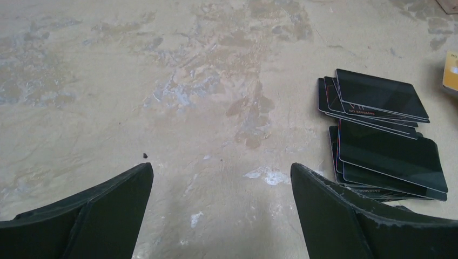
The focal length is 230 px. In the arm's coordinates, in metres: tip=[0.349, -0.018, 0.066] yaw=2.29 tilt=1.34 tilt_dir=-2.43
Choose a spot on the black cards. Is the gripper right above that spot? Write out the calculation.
Black cards: pixel (390, 153)
Going straight down, the gripper lands at: (220, 189)
Error right in the picture ≈ 0.141 m
Error up in the picture ≈ 0.026 m
Picture right, in the arm's axes = (cos(yaw), sin(yaw)) = (cos(2.29), sin(2.29)) = (-0.659, 0.752)
Picture up, in the arm's axes = (-sin(yaw), cos(yaw)) = (-0.752, -0.659)
Move = error right × picture right + error up × picture up = 0.141 × (-0.659, 0.752) + 0.026 × (-0.752, -0.659) = (-0.112, 0.089) m
Goal = tip + move = (0.349, -0.018) + (-0.112, 0.089) = (0.237, 0.071) m
Distance to move = √((-0.112)² + 0.089²) = 0.143 m
Lined up (within 0.02 m)? 0.143 ≥ 0.02, so no
